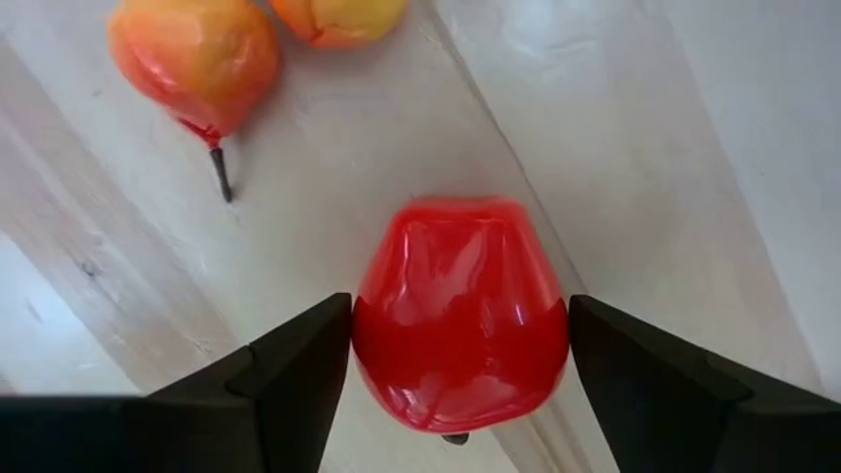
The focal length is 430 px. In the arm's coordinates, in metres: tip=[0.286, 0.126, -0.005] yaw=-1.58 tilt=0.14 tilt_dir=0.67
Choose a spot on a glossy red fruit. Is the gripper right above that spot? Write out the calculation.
Glossy red fruit: at (460, 315)
Spot straight below the gripper: (463, 312)
Gap right in the picture ≈ -0.001 m
Gap up in the picture ≈ 0.006 m
Picture right, in the arm's axes = (cos(yaw), sin(yaw)) = (cos(-1.58), sin(-1.58)) = (-0.009, -1.000)
Picture up, in the arm's axes = (-sin(yaw), cos(yaw)) = (1.000, -0.009)
Move = gap right × picture right + gap up × picture up = -0.001 × (-0.009, -1.000) + 0.006 × (1.000, -0.009) = (0.006, 0.001) m
New position = tip + move = (0.286, 0.126) + (0.006, 0.001) = (0.292, 0.127) m
Length of the move = √(0.006² + 0.001²) = 0.006 m
Lined up (within 0.02 m)? 0.006 < 0.02, so yes
